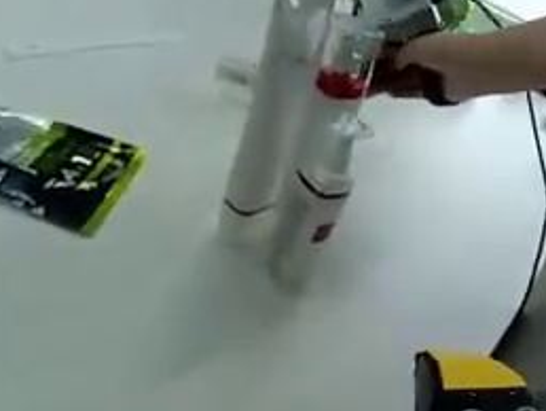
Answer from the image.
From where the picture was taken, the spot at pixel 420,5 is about 0.362 m away.
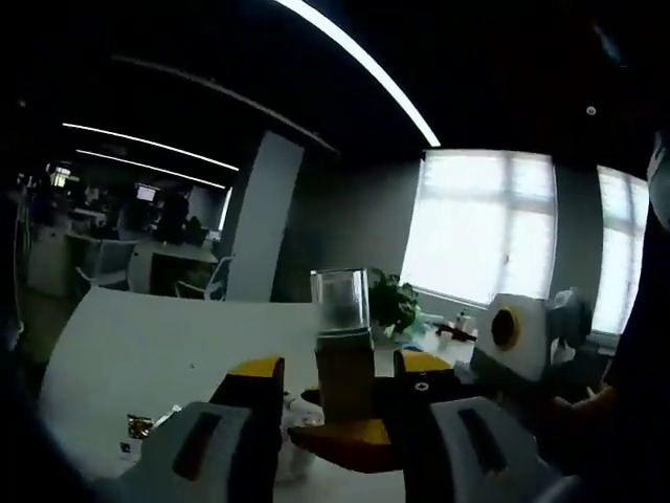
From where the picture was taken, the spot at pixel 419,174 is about 2.634 m away.
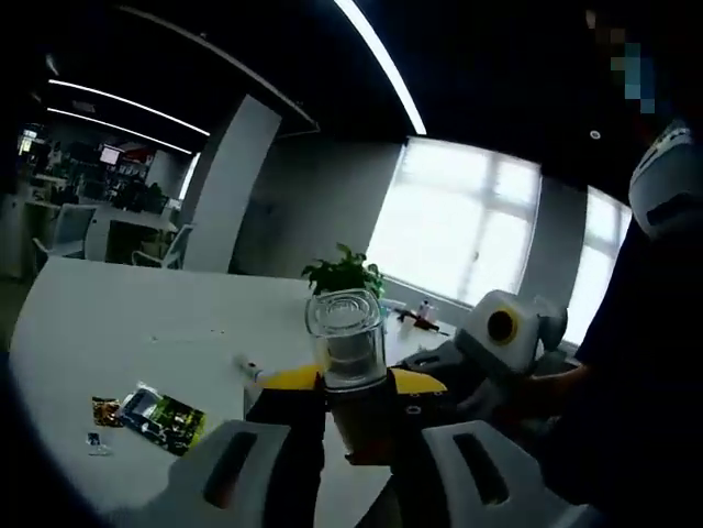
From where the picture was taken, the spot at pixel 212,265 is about 2.757 m away.
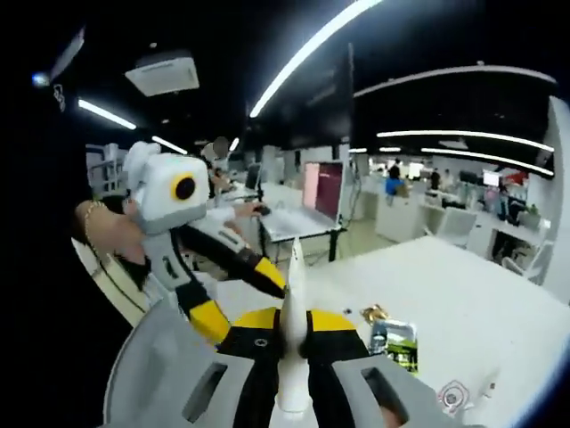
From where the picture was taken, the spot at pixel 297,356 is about 0.075 m away.
